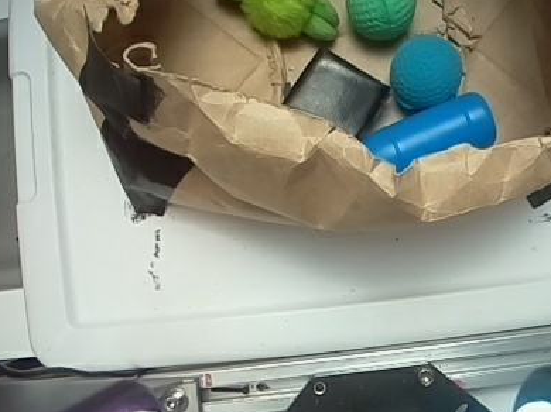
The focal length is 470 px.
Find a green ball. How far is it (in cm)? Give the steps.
Location: (380, 3)
Edges: (346, 3), (416, 3)
Size in pixels = 416 − 346 = 70 px
Physical size ≈ 3.9 cm
Distance from the camera = focal length × physical size / size in pixels = 470 × 3.9 / 70 = 26.2 cm
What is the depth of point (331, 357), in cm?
27.8
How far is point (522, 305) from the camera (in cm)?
27.8
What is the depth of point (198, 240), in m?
0.282
